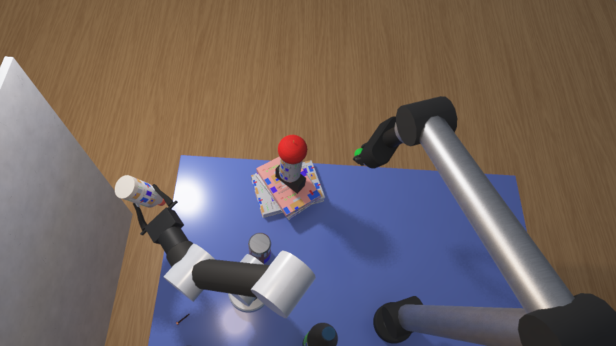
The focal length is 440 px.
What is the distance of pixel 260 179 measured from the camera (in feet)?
4.719

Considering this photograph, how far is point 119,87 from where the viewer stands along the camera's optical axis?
7.804 ft

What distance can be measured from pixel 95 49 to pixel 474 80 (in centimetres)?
219.9

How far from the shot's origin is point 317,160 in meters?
2.291

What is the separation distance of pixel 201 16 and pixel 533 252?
2470 mm

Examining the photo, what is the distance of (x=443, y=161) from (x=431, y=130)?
8.0cm

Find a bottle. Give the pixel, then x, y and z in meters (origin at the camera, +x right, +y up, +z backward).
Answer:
(320, 336), at (0.030, -0.388, -1.042)

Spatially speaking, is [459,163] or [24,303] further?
[24,303]

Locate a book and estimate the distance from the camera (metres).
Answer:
(284, 192), 1.402 metres

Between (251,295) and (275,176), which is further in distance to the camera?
(275,176)

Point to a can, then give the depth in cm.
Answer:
[260,247], 126.6 cm

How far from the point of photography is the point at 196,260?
102.9 centimetres

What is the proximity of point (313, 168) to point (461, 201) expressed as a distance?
77.3cm

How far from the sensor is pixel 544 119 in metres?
2.540

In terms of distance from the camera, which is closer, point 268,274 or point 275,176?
point 268,274

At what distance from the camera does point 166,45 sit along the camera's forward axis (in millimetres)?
2532

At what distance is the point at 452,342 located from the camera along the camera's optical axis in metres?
1.315

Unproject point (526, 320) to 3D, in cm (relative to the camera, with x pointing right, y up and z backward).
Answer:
(30.1, -20.2, -60.2)

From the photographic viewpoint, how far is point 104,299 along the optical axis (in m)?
1.782

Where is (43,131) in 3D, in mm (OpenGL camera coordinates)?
(-753, 119, -1250)
